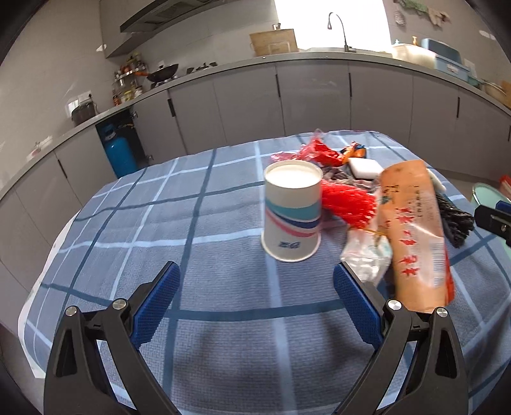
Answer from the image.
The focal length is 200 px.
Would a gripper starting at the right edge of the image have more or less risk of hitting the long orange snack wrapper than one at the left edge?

more

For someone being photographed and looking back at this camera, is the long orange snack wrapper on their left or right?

left

